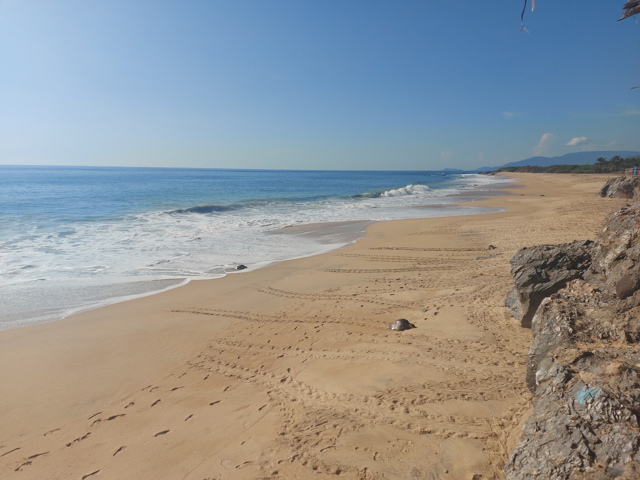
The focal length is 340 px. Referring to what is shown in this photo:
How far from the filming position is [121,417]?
427cm

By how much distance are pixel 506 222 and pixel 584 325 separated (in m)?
14.7

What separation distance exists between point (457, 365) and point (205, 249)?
10.8m

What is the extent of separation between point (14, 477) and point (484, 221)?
18.1 m

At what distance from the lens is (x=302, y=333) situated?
627cm

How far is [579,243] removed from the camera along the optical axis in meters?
5.02

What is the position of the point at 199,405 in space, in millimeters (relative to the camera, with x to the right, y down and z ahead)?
(-1546, 2133, 4391)

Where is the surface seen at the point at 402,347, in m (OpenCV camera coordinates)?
(1.30, 1.70, 5.42)

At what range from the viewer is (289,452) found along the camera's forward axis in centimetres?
347

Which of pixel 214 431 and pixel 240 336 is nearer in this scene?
pixel 214 431

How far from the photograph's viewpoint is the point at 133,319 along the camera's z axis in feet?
23.3

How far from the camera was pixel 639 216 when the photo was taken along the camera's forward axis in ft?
11.6

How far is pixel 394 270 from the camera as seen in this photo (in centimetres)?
970

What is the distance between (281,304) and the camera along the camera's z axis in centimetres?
772

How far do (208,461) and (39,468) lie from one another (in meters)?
1.80

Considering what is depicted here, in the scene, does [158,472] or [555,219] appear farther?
[555,219]

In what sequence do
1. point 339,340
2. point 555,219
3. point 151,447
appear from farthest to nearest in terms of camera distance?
point 555,219
point 339,340
point 151,447

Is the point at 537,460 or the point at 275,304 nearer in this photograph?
the point at 537,460

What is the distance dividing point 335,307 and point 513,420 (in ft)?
13.6

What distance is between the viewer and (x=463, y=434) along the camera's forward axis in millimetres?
3502

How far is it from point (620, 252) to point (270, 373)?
4467mm

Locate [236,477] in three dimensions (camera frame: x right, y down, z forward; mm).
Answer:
(-793, 2249, 3229)

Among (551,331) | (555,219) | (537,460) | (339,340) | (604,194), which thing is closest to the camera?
(537,460)
